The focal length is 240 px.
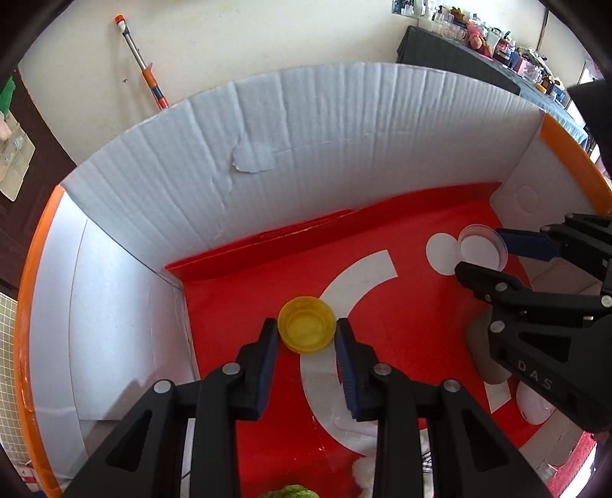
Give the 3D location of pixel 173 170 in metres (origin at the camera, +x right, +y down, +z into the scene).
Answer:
(-0.049, -0.035, 0.073)

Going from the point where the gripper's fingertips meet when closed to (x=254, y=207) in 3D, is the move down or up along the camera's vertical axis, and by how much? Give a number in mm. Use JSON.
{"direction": "up", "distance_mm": 61}

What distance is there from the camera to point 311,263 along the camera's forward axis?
0.142 m

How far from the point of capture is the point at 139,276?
0.099 m

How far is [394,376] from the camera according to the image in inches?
2.76

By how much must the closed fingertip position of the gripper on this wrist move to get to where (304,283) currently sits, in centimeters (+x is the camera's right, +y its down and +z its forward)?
(0.1, -2.3, 0.7)

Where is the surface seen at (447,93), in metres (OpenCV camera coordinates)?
(0.066, -0.078, 0.069)

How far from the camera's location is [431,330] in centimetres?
12.2

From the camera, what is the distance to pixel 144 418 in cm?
4.7

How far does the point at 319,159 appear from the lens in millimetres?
94

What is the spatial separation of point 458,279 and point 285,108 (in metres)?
0.141

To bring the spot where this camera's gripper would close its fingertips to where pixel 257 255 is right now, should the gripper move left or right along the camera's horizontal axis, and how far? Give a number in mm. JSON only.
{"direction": "left", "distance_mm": 27}

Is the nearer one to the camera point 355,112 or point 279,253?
point 355,112

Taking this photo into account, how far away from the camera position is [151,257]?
0.344 feet

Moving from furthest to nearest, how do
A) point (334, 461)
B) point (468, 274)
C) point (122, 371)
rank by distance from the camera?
point (468, 274)
point (334, 461)
point (122, 371)

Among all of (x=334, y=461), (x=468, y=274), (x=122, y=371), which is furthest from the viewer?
(x=468, y=274)

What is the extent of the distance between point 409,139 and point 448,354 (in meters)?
0.124

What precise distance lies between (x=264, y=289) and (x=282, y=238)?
3.3 centimetres

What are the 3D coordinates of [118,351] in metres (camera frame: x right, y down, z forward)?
(-0.074, 0.035, 0.066)

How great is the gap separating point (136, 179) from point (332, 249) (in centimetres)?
11.5

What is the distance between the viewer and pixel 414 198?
13.2cm

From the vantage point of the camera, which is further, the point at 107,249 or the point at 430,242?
the point at 430,242

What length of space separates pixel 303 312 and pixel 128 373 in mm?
95

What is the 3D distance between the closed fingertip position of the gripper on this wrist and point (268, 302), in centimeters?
2.4

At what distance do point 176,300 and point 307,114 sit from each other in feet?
0.411

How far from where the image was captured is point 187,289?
0.136m

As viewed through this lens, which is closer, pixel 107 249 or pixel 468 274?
pixel 107 249
